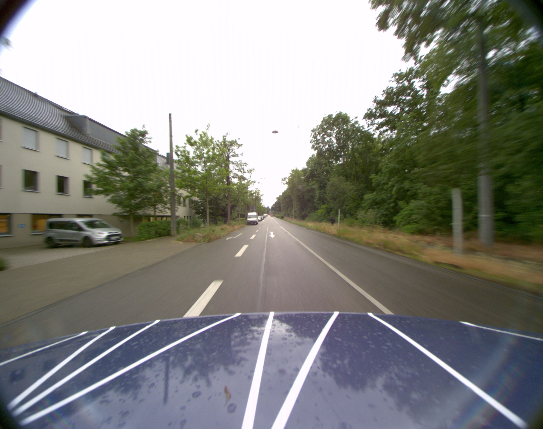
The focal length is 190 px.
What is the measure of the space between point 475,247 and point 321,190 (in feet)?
104

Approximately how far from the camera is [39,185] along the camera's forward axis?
42.9 feet

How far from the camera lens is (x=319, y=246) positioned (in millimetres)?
10551

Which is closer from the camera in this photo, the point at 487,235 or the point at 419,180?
the point at 419,180

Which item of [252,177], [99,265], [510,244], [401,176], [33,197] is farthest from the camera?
[252,177]

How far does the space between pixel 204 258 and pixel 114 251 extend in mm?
5913

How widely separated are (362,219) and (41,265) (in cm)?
2632

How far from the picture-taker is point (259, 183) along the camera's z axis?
45.0m

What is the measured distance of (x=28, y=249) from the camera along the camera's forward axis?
12.0 meters

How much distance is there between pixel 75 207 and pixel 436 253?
76.6ft

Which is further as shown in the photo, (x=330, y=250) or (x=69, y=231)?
(x=69, y=231)

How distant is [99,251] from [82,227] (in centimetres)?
232

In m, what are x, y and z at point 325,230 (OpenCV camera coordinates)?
(4.89, 1.30, 17.50)

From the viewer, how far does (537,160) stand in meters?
8.26

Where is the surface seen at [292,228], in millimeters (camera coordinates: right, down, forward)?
(2684, 1577, 25322)

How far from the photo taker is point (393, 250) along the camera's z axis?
26.5ft

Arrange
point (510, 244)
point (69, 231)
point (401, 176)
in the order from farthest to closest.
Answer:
point (401, 176)
point (69, 231)
point (510, 244)

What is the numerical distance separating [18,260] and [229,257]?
990 cm

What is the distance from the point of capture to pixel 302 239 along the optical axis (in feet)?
45.4

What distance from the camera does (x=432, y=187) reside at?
659 centimetres

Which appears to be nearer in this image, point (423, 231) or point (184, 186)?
point (423, 231)

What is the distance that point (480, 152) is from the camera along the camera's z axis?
4.76 meters

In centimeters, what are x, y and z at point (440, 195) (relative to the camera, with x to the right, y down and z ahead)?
(1124, -140, 1273)
